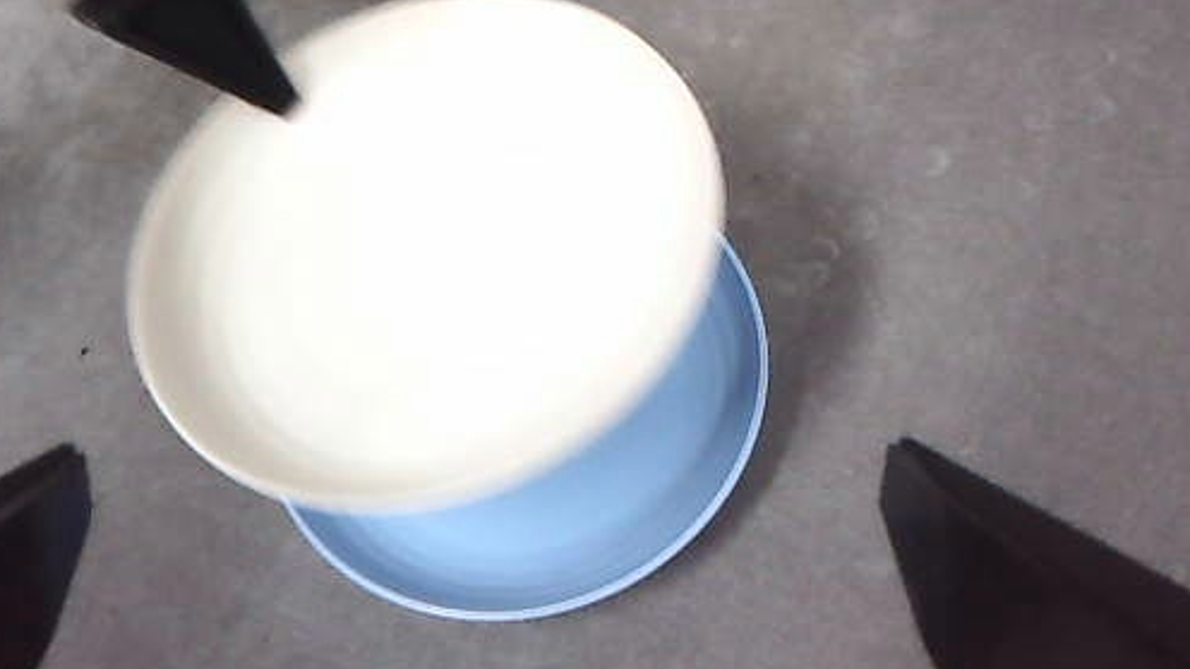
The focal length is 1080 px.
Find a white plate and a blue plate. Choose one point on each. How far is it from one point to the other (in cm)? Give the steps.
White plate: pixel (430, 248), depth ≈ 37.9 cm
Blue plate: pixel (660, 483), depth ≈ 40.4 cm
Offset across the image ≈ 12.3 cm
Depth offset = 40.4 − 37.9 = 2.5 cm
Straight-line distance = √(offset across the image² + depth offset²) = √(12.3² + 2.5²) = 12.6 cm
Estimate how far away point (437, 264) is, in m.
0.376
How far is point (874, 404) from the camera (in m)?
0.409
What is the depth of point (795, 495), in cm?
39.7
